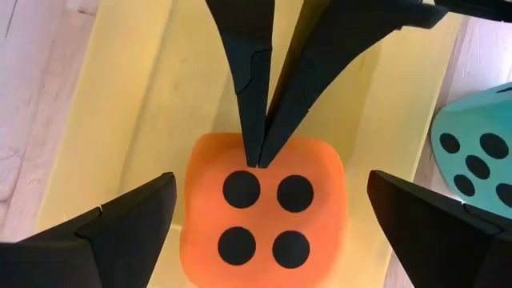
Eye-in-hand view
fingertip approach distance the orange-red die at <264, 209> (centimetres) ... 0.9
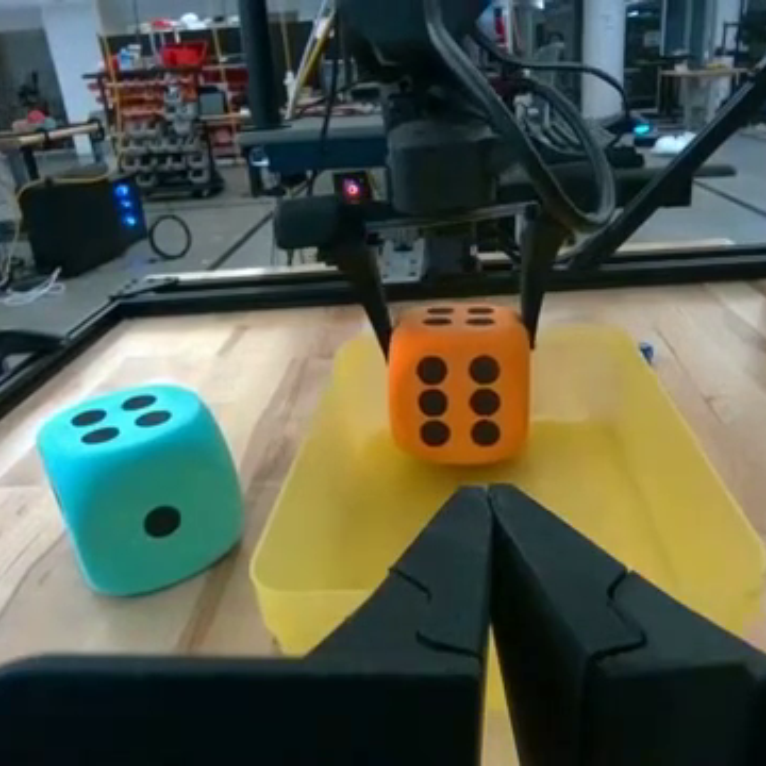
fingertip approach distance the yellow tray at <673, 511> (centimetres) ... 20.5
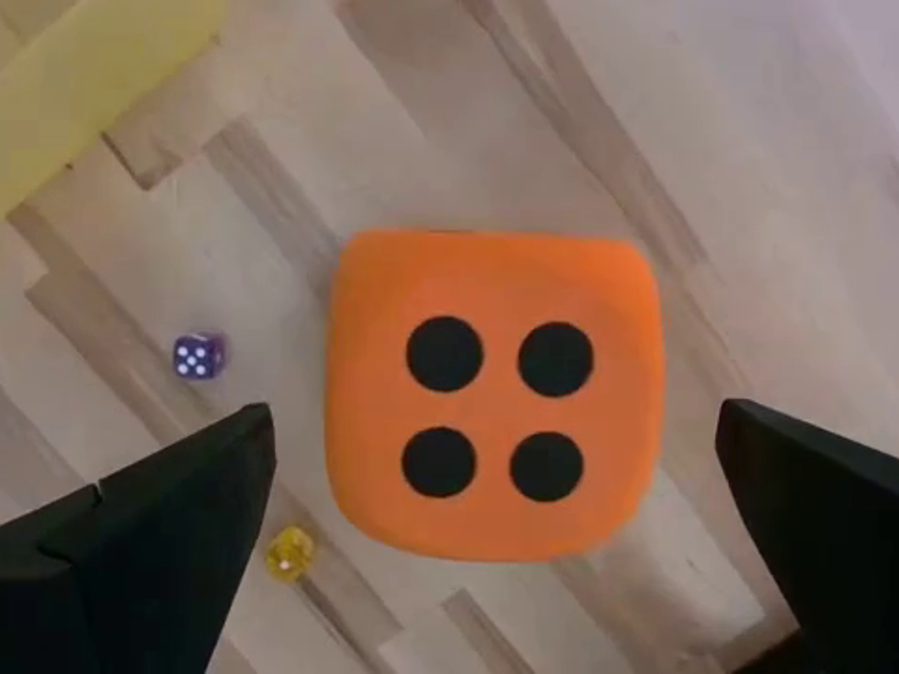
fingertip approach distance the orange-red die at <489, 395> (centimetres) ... 2.9
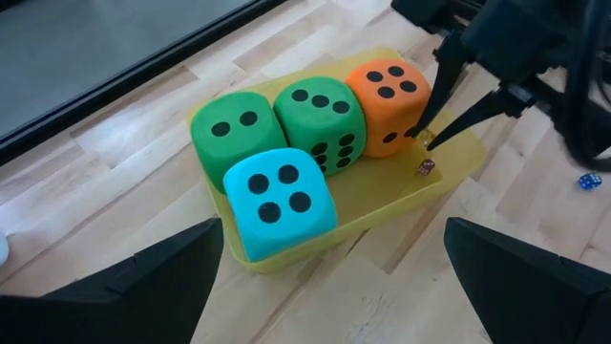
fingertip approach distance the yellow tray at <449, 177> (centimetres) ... 23.4
